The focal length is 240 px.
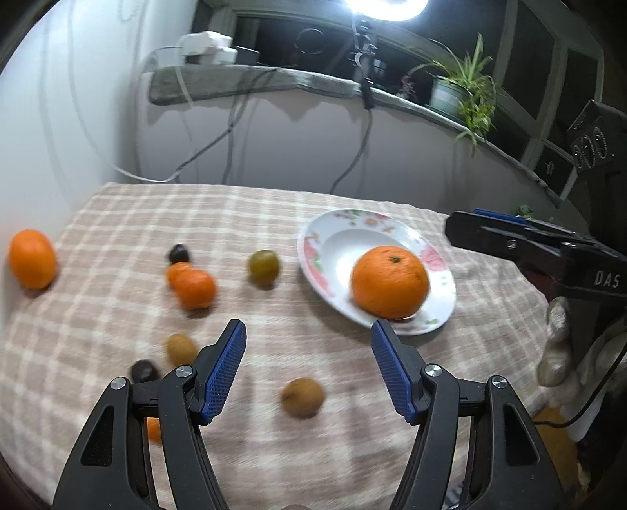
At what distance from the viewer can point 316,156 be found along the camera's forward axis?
0.50 m

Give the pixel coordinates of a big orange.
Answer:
(32, 258)

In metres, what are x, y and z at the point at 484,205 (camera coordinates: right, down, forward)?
(0.583, -0.180, 0.634)

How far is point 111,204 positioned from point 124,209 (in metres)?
0.04

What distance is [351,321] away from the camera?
8.38 inches

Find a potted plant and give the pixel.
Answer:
(466,90)

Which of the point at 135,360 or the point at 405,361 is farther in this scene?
the point at 135,360

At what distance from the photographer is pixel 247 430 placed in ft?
0.42

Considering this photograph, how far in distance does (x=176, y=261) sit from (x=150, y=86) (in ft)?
1.34

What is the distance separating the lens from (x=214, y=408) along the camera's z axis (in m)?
0.07

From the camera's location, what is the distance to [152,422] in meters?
0.09

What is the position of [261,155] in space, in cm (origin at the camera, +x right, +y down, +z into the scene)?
(-10.4, -22.6, 48.0)

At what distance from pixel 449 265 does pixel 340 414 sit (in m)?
0.27

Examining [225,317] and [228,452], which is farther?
[225,317]

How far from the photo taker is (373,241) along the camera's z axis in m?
0.29

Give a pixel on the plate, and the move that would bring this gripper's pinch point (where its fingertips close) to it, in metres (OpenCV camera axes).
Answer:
[325, 235], offset (0.017, -0.062, 0.137)

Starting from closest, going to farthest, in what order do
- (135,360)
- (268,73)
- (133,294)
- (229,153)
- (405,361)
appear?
(405,361) < (135,360) < (133,294) < (268,73) < (229,153)

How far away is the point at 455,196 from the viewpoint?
603 mm

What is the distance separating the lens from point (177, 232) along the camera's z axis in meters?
0.26

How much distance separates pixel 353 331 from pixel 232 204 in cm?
22.7
